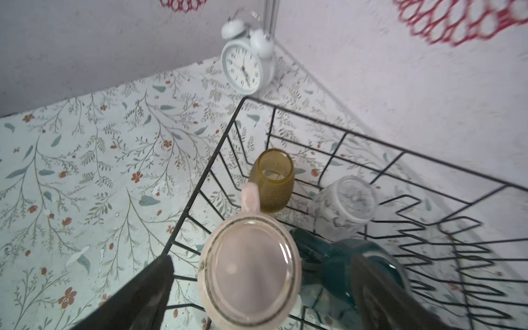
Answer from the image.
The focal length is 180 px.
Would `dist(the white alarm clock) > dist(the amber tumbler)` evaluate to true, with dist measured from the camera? yes
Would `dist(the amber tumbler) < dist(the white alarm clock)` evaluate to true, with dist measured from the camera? yes
